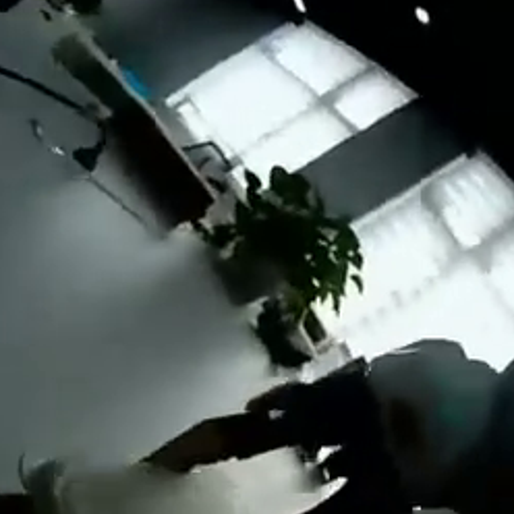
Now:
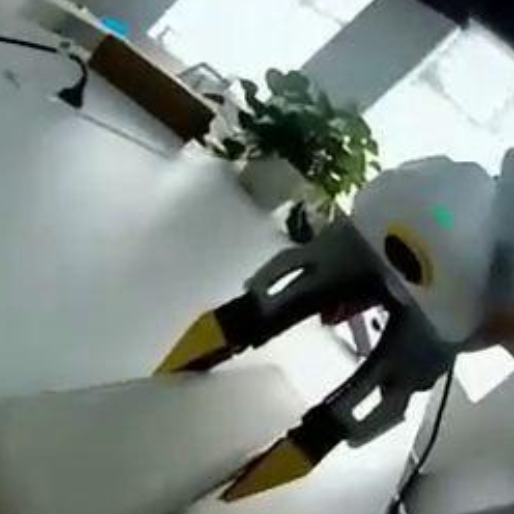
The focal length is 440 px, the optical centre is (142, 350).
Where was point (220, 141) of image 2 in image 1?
[212, 227]
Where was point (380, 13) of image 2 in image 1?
[392, 128]
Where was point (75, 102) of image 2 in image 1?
[88, 164]
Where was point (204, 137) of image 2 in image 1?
[198, 221]
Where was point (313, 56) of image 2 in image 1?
[319, 158]
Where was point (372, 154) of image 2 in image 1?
[355, 267]
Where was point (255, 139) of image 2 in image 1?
[246, 232]
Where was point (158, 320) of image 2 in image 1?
[123, 403]
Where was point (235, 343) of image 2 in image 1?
moved
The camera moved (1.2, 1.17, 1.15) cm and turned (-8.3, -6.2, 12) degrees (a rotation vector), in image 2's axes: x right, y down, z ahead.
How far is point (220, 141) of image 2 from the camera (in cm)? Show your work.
Match in image 1: (212, 227)
Lens distortion: too large to triangulate
Estimated depth ≈ 88.1 cm
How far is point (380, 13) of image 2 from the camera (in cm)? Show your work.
Match in image 1: (392, 128)
Lens distortion: too large to triangulate
Estimated depth ≈ 210.3 cm
